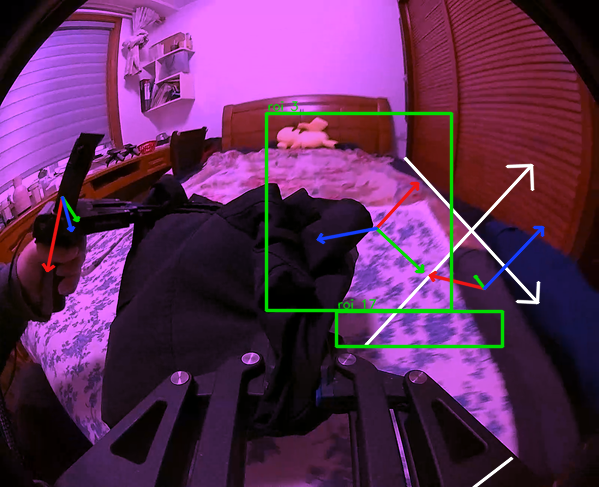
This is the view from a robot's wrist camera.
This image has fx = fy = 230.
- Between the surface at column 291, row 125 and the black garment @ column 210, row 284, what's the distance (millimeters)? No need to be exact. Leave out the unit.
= 1861
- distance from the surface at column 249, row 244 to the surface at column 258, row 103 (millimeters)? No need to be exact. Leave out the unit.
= 1952
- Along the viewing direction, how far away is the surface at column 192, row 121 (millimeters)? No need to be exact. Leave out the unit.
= 1724
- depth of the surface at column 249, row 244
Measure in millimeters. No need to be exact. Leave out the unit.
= 132
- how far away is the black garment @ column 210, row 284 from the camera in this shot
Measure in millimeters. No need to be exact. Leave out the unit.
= 119
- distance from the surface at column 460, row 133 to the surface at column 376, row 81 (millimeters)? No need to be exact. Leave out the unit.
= 1313
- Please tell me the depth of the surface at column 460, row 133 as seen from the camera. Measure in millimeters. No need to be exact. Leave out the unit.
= 593
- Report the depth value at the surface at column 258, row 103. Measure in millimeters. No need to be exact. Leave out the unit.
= 1636
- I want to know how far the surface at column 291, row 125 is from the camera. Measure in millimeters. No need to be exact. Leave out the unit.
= 1678
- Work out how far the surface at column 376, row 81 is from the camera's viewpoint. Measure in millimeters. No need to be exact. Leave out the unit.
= 1463
